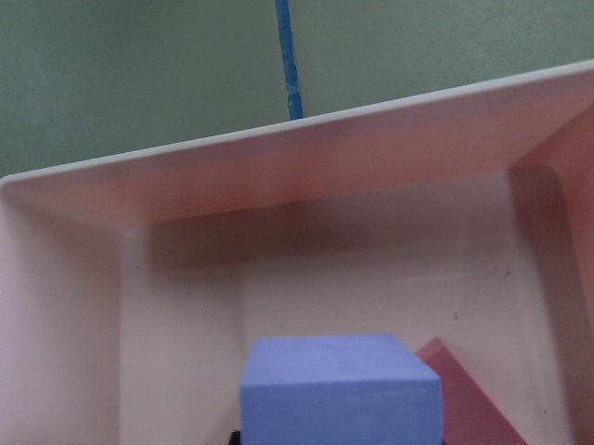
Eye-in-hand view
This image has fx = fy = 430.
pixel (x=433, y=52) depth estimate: 11.5 in
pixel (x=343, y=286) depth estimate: 10.8 in
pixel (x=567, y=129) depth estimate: 8.3 in
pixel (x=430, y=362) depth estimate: 7.7 in
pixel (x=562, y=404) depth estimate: 9.1 in
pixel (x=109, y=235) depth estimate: 12.6 in
